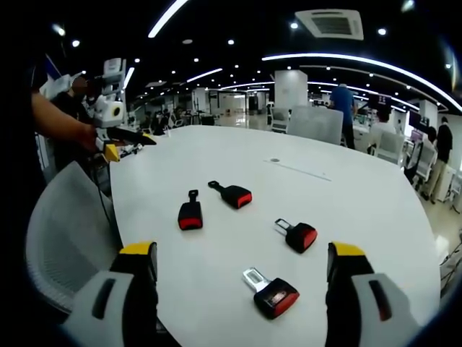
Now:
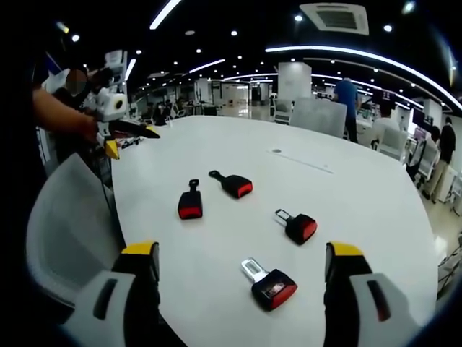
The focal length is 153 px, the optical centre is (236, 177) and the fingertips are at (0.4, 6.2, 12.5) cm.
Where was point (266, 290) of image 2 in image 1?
[268, 298]
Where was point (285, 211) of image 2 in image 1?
[285, 220]
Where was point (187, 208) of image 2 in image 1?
[187, 219]
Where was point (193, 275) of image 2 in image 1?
[194, 285]
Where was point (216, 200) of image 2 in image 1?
[216, 211]
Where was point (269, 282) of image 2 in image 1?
[271, 290]
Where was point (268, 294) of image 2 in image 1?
[270, 303]
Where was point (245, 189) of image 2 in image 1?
[245, 200]
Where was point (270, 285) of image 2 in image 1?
[272, 293]
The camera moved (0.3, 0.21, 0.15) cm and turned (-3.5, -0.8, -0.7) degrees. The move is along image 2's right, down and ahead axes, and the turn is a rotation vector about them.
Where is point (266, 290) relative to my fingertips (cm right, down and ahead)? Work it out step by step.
Match in image 1: (268, 298)
Lens distortion: too large to triangulate
Depth by eye: about 14.9 cm
Right of the camera: about 3.7 cm
Down from the camera: about 14.0 cm
Offset = (right, down, depth) - fingertips = (3.7, 14.0, 14.9) - (0.4, 6.2, 12.5) = (3.3, 7.8, 2.4) cm
Would the fingertips close on that exact spot? no
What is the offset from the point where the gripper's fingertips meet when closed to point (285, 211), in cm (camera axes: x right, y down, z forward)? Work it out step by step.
Match in image 1: (285, 220)
Lens distortion: small
Corrected for the turn = (285, 220) rotated by (3.5, 0.8, 0.7) degrees = (286, 211)
Disparity in x = 286 - 285 = 1 px, too small to triangulate
Depth by eye: about 29.8 cm
Right of the camera: about 10.0 cm
Down from the camera: about 7.0 cm
Offset = (right, down, depth) - fingertips = (10.0, 7.0, 29.8) - (0.4, 6.2, 12.5) = (9.6, 0.8, 17.3) cm
Would the fingertips close on that exact spot? no
